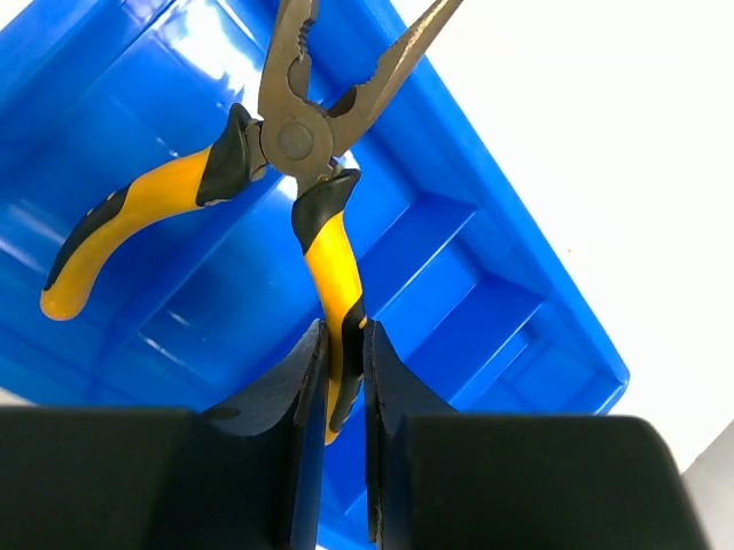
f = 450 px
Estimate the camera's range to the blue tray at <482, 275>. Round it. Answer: 32 cm
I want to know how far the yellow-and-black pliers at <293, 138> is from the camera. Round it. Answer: 11 cm
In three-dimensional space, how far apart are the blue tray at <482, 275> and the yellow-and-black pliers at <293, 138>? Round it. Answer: 23 cm
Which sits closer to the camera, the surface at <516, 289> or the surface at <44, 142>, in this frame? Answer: the surface at <44, 142>
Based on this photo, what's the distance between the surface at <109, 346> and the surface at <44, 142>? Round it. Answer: 10 cm
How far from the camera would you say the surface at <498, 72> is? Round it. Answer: 28 cm
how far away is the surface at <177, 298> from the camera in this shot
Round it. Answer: 25 cm
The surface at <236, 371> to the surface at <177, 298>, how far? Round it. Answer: 6 cm
